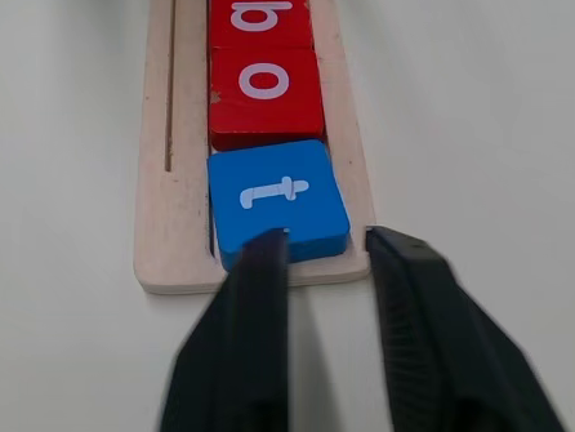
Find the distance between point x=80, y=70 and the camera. The estimated depth of point x=80, y=70 from the camera is 5.8in.
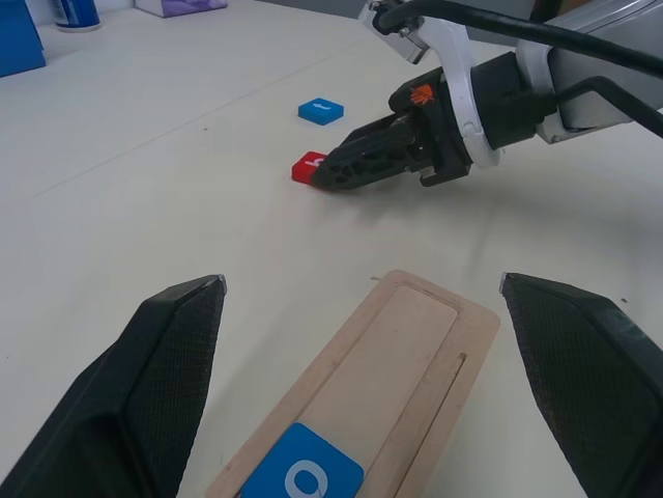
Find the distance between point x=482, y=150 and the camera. The estimated depth of point x=482, y=150 from the camera is 9.0in.
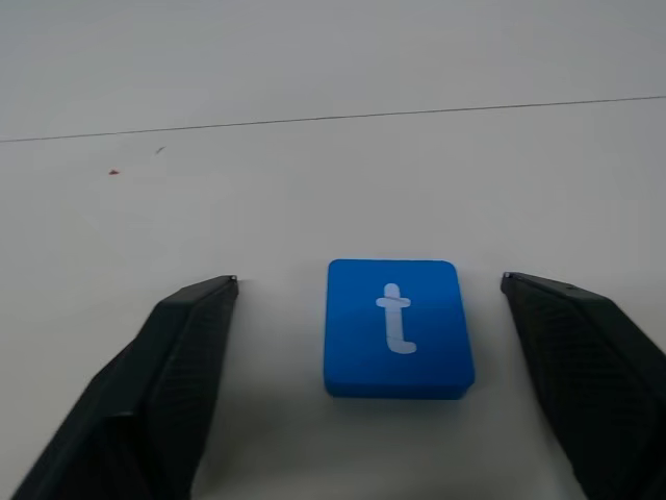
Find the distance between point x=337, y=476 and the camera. The estimated depth of point x=337, y=476 from the camera is 3.2in.
